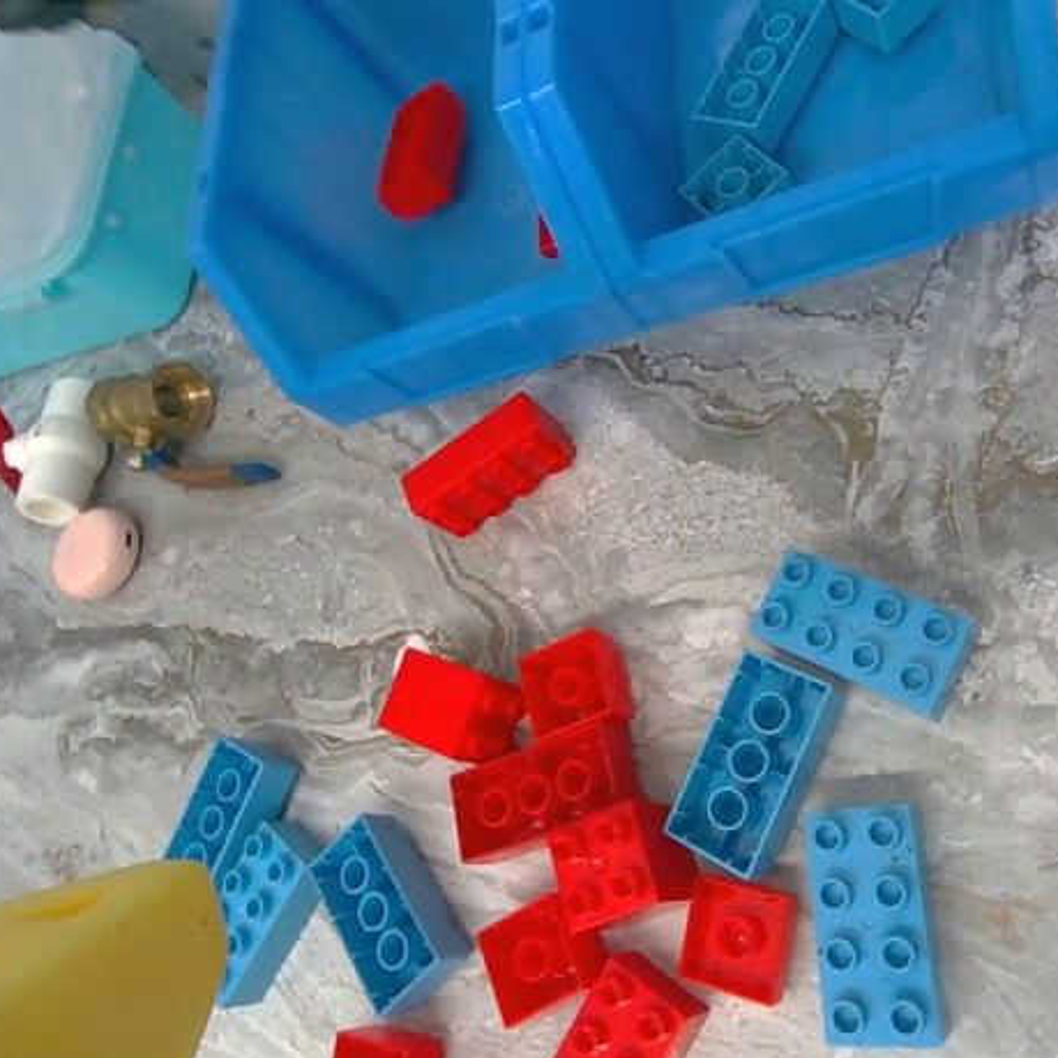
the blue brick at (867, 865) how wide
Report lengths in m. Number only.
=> 0.033
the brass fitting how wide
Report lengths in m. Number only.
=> 0.035
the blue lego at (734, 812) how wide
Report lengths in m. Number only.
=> 0.035
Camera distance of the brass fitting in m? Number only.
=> 0.475
